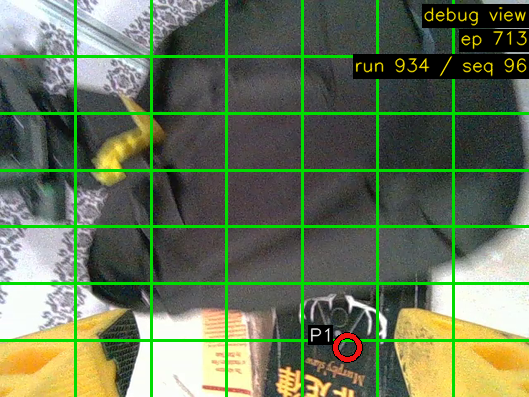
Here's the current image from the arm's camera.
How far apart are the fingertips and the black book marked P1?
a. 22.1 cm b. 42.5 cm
a.
